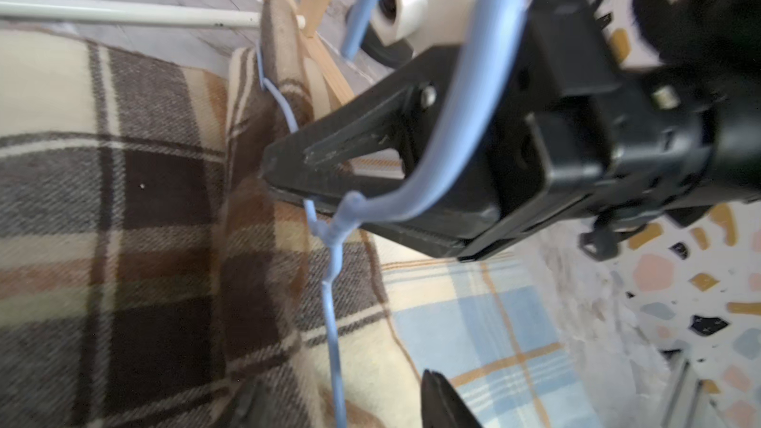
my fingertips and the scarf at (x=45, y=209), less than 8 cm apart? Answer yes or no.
no
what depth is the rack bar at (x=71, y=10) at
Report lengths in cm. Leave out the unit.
22.9
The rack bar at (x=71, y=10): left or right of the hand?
left
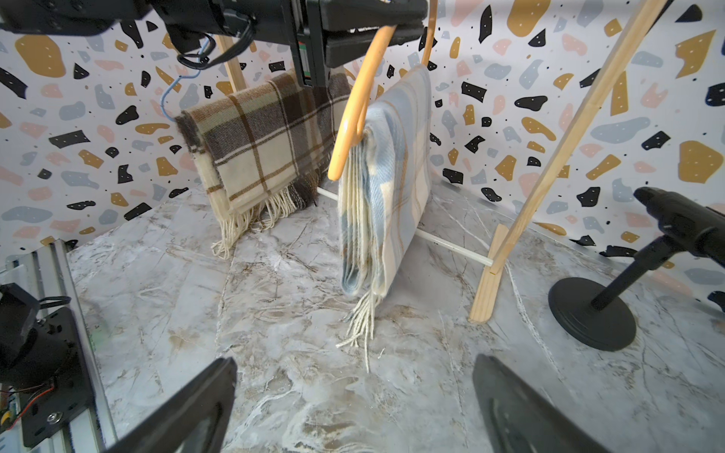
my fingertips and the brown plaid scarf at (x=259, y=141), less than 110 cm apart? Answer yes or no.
yes
